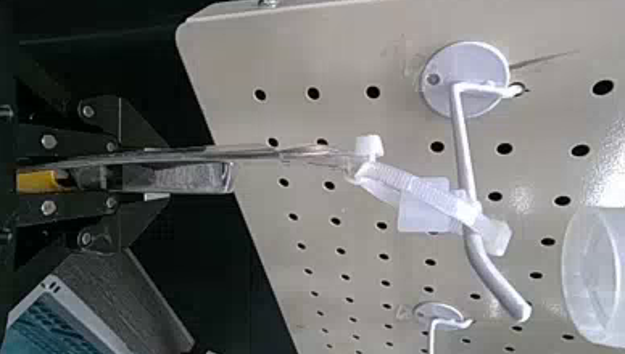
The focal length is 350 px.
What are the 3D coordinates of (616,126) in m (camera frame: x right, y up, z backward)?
(0.121, 0.020, -0.139)

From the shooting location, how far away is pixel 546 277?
0.200 m

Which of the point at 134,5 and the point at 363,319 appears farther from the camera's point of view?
the point at 363,319

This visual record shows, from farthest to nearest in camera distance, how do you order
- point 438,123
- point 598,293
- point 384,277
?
point 384,277 → point 438,123 → point 598,293

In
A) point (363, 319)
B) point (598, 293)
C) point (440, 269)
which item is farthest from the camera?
point (363, 319)

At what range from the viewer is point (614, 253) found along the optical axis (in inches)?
2.79

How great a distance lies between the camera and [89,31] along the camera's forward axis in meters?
0.264

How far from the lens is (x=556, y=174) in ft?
0.523

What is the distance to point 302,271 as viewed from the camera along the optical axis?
0.883 feet

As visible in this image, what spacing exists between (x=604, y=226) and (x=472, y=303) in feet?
0.592

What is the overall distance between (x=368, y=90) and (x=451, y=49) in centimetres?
4.0

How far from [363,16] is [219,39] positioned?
2.75 inches

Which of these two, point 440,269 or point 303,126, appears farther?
point 440,269

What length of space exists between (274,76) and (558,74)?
0.120m

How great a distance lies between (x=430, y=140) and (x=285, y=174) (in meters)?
0.086

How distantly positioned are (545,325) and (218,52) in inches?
10.23

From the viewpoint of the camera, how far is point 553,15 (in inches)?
4.83

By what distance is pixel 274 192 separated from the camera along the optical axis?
0.727 ft

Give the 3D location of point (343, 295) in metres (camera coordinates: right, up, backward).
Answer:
(0.024, -0.093, -0.274)

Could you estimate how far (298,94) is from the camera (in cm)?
17.3

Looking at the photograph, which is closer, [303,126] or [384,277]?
[303,126]

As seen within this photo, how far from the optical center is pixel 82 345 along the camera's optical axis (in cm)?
29.8

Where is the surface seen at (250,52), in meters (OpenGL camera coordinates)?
(-0.030, 0.060, -0.167)
